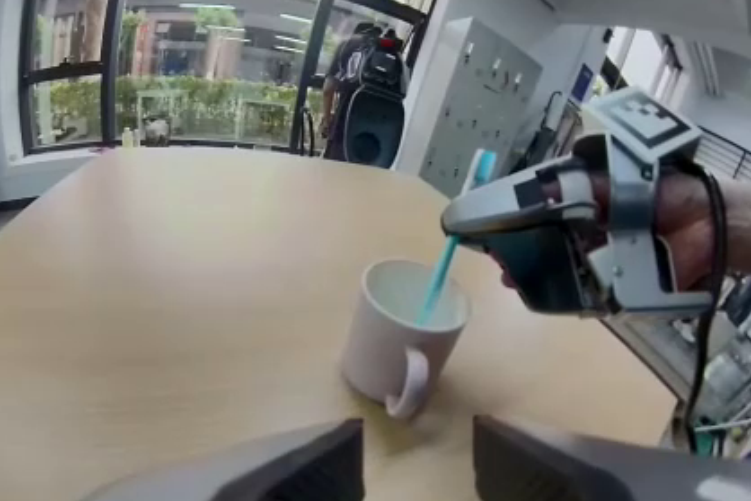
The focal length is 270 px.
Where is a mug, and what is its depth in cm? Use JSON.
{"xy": [392, 360], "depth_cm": 16.9}
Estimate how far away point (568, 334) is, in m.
0.357
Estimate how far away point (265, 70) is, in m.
1.684
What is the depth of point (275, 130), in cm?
202.7
